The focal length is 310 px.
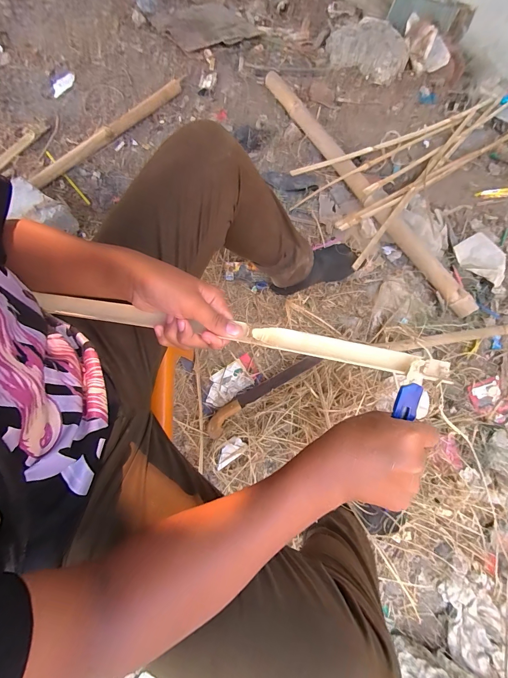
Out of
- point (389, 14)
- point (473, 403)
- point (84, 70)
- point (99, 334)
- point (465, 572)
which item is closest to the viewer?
point (99, 334)

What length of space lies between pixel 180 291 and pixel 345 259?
574 mm

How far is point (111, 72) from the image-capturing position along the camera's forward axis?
3.358ft

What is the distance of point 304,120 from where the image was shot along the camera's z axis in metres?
0.95

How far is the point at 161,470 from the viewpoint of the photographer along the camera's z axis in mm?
378

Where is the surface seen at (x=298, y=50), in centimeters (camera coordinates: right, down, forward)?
(16.1, -103.6, 111.6)

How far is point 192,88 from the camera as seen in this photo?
1.02 m

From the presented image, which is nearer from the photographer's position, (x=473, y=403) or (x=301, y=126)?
(x=473, y=403)

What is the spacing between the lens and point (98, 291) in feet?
1.17

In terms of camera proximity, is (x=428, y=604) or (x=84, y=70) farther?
(x=84, y=70)

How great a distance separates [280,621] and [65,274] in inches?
15.97

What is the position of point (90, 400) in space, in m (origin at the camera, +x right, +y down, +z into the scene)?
(-0.171, 0.064, 0.326)

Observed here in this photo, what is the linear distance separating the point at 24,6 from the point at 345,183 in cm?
129.2

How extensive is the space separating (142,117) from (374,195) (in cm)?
76.0

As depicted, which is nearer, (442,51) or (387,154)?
(387,154)

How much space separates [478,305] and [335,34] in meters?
1.09

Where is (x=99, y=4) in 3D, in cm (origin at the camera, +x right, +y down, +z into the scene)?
(-54.9, -118.6, 110.4)

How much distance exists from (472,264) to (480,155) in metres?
0.41

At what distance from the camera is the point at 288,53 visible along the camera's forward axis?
1112 mm

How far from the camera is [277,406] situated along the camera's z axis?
72.6cm

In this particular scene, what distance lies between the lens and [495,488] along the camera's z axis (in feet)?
2.24

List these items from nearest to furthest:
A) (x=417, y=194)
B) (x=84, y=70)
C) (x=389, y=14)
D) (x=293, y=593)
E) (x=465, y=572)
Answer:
(x=293, y=593) < (x=465, y=572) < (x=417, y=194) < (x=84, y=70) < (x=389, y=14)

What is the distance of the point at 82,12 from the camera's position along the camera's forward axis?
3.546ft
